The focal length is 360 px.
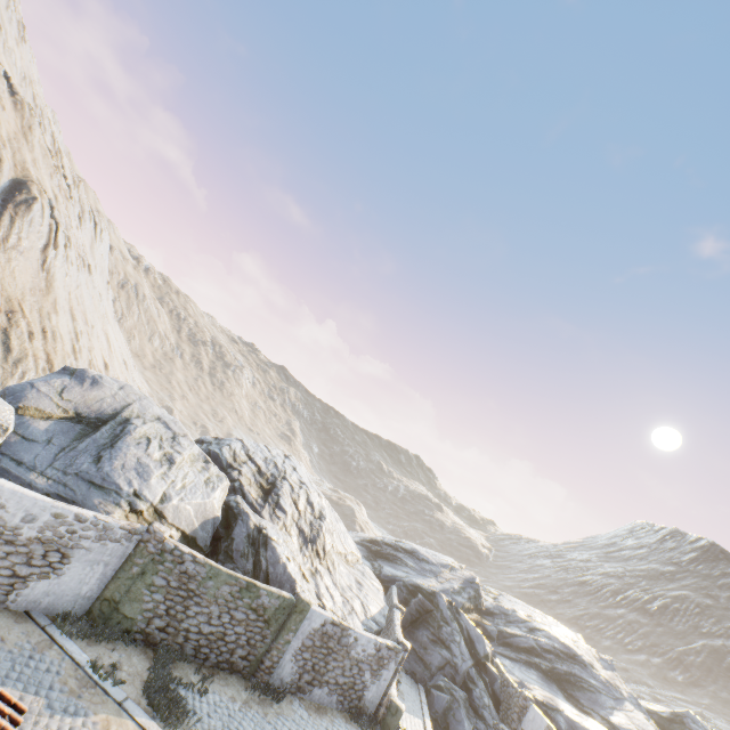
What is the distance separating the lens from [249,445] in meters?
25.9

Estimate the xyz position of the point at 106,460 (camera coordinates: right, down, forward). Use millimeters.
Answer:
(-9583, 3533, 13539)

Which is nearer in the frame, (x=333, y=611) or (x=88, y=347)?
(x=333, y=611)

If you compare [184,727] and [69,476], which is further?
[69,476]

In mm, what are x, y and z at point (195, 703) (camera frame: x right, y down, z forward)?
(-5206, 10395, 11219)

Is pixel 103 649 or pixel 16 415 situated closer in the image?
pixel 103 649

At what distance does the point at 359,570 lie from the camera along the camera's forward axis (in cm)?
2777

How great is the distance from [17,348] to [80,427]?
16432 millimetres

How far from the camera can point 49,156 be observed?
126ft

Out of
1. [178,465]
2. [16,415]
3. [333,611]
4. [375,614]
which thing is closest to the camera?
[16,415]

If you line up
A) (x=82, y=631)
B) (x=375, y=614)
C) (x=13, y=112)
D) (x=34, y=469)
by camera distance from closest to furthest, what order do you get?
(x=82, y=631) < (x=34, y=469) < (x=375, y=614) < (x=13, y=112)

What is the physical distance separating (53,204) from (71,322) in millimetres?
11583

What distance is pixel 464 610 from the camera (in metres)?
30.4

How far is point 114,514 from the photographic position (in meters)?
12.3

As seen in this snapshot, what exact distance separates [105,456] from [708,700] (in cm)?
10713

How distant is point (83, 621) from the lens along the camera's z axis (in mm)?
11398

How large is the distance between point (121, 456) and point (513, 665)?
31.7 metres

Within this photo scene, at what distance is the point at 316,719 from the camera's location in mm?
13859

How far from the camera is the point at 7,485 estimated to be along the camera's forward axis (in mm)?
9969

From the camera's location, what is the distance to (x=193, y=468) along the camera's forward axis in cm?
1698

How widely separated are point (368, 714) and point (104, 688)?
11.3 metres

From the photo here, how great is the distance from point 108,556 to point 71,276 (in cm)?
3424

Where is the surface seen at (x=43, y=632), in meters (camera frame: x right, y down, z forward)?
(-9.08, 7.56, 10.32)
